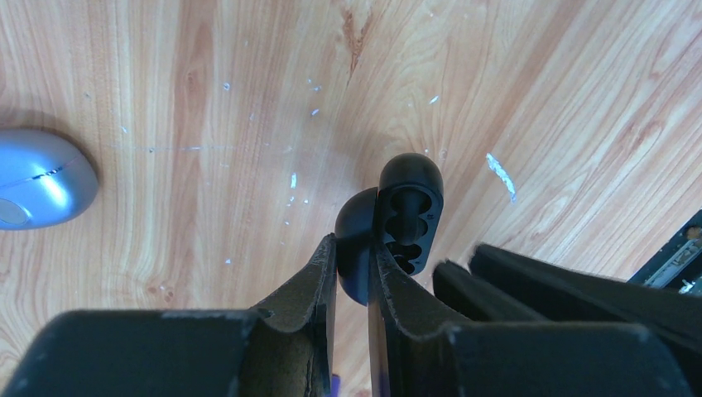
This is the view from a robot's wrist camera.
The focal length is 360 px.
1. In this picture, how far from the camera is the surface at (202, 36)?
Approximately 14.8 centimetres.
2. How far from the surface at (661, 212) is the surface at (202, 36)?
roughly 24.5 centimetres
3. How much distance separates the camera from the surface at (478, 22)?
Around 14.5 centimetres.
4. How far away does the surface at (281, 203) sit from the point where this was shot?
I'd say 19.0 centimetres.
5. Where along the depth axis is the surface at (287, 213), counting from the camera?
Roughly 19.4 centimetres from the viewpoint.
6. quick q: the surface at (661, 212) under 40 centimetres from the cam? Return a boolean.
true
